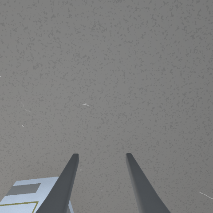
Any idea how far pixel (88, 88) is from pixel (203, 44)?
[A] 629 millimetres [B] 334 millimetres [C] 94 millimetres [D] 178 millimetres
C
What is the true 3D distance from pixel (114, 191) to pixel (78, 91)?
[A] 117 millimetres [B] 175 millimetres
A
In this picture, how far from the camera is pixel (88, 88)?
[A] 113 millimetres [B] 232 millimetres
A
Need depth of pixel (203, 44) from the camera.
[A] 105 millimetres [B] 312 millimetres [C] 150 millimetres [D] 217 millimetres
A
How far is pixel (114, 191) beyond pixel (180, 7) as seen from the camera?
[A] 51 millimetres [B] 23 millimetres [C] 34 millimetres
A
